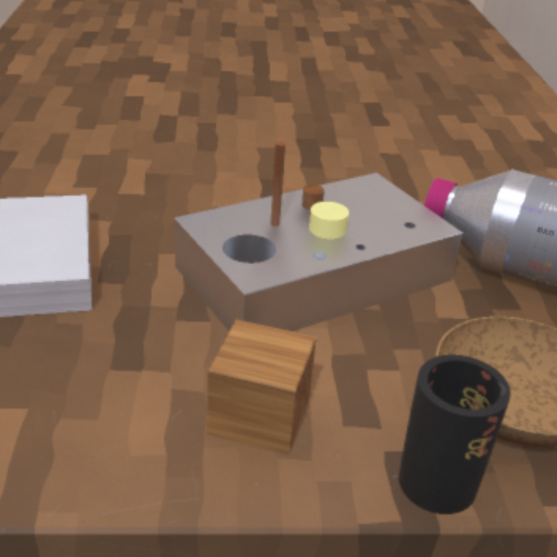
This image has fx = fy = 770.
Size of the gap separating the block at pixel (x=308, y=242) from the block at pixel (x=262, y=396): 2.8cm
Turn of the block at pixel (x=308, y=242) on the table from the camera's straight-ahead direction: 57°
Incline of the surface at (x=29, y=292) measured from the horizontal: 90°
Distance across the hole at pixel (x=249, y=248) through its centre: 3.1cm
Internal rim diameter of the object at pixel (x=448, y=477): 3.0cm
